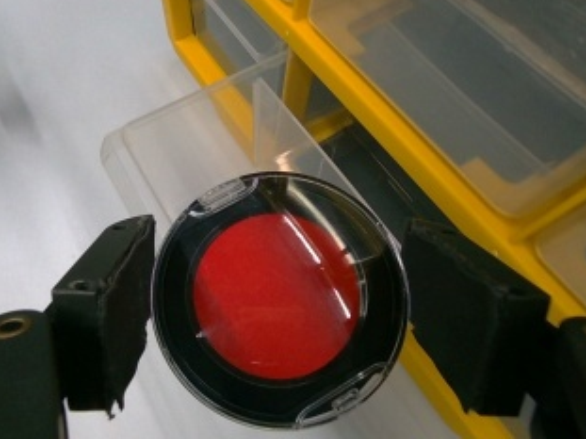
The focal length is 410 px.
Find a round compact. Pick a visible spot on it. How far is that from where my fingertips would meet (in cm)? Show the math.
Where the fingertips would meet: pixel (269, 236), depth ≈ 11.2 cm
Round compact: pixel (279, 308), depth ≈ 8.2 cm
Ahead = object depth - fingertip depth = 8.2 - 11.2 = -3.0 cm
Right of the fingertips ≈ 0.0 cm
Down from the fingertips ≈ 1.3 cm
Total distance = sqrt(ahead^2 + right^2 + down^2) = sqrt((-3.0)^2 + 0.0^2 + 1.3^2) = 3.3 cm
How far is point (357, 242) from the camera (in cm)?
8.7
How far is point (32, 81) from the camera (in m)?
0.320
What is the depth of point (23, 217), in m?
0.268
